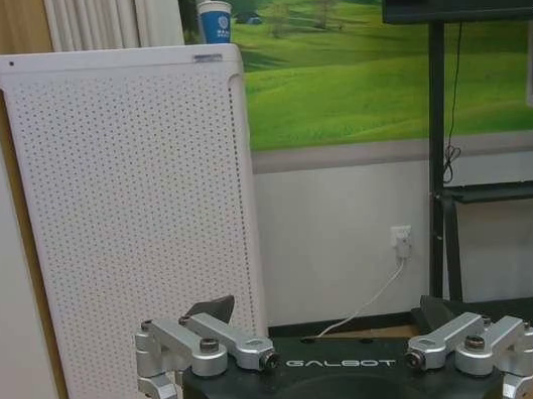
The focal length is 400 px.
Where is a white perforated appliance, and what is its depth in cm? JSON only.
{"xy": [130, 138], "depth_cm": 96.1}
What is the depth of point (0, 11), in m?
0.978
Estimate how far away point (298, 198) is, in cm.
153.2
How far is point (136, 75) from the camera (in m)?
0.932
